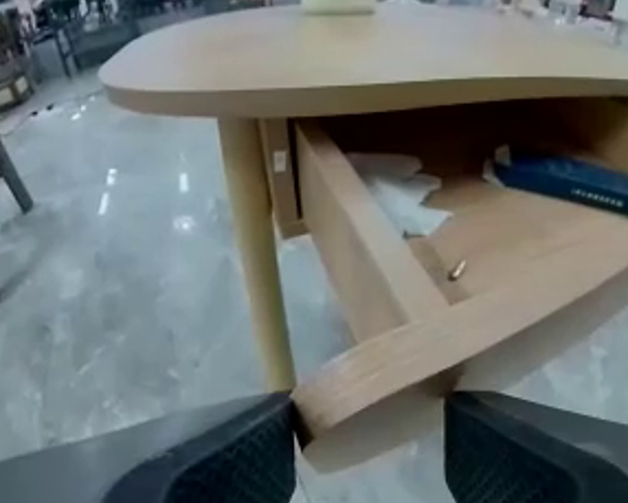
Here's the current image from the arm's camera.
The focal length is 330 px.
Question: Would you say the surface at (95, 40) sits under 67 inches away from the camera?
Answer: No.

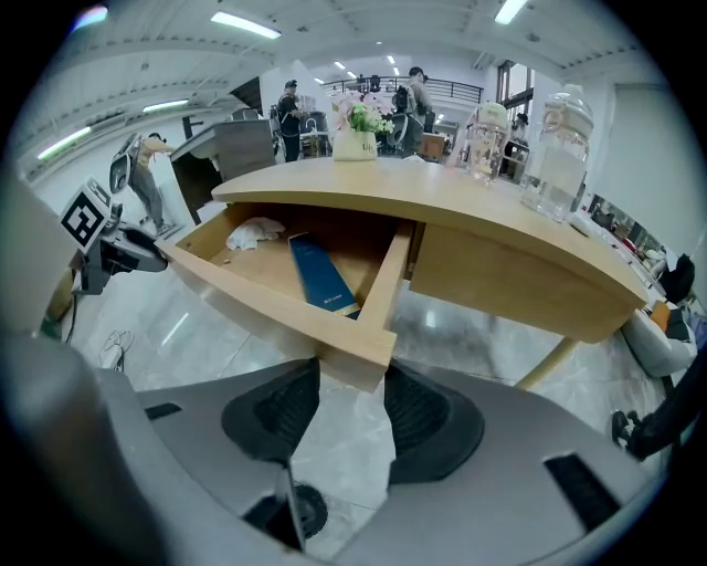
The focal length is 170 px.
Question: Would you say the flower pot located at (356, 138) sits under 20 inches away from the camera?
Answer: Yes.

